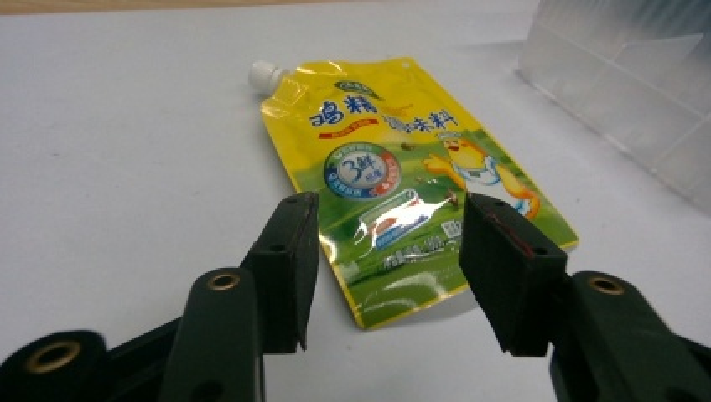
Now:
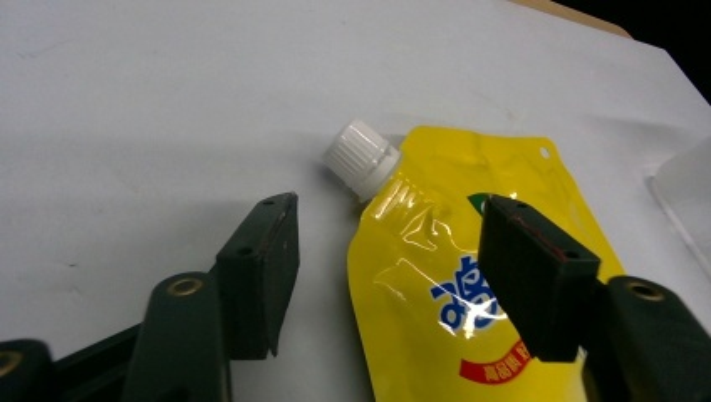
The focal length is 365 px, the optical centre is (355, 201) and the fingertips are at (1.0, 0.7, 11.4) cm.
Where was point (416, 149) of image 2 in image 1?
[303, 73]
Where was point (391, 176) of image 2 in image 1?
[283, 79]
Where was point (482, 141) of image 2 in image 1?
[353, 66]
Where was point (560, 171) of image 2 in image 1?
[416, 70]
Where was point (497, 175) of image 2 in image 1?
[364, 79]
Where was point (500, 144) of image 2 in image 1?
[369, 66]
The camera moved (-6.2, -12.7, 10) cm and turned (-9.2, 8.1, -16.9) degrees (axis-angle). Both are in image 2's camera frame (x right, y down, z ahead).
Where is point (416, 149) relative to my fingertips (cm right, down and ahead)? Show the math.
In image 1: (303, 73)
Lens distortion: small
Corrected for the turn = (303, 73) rotated by (9.2, -8.1, 16.9) degrees = (297, -20)
Shift in y = -20 - 149 = -169 px
Pixels from centre = -20 - 201 = -221 px
Depth = (focal length * move down - pixels from centre * move ahead) / shift = (365 * (-12.7) - (-221) * 10) / (-169) = (-4635.5 - (-2210)) / (-169) = -2425.5 / (-169) = 14.4 cm
Right of the camera = (x - centre x) * depth / focal length = (416 - 355) * 14.4 / 365 = 2.4 cm
Down from the camera = (y - centre y) * depth / focal length = (149 - 201) * 14.4 / 365 = -2.1 cm
Offset = (right, down, depth) - fingertips = (2.4, -2.1, 14.4) - (1.0, 0.7, 11.4) = (1.4, -2.8, 3.0) cm
Between the fingers? no
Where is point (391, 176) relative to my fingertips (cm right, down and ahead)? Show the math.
In image 1: (283, 79)
Lens distortion: small
Corrected for the turn = (283, 79) rotated by (9.2, -8.1, 16.9) degrees = (273, -21)
Shift in y = -21 - 176 = -197 px
Pixels from centre = -21 - 201 = -222 px
Depth = (focal length * move down - pixels from centre * move ahead) / shift = (365 * (-12.7) - (-222) * 10) / (-197) = (-4635.5 - (-2220)) / (-197) = -2415.5 / (-197) = 12.3 cm
Right of the camera = (x - centre x) * depth / focal length = (391 - 355) * 12.3 / 365 = 1.2 cm
Down from the camera = (y - centre y) * depth / focal length = (176 - 201) * 12.3 / 365 = -0.8 cm
Offset = (right, down, depth) - fingertips = (1.2, -0.8, 12.3) - (1.0, 0.7, 11.4) = (0.2, -1.5, 0.9) cm
Between the fingers? maybe
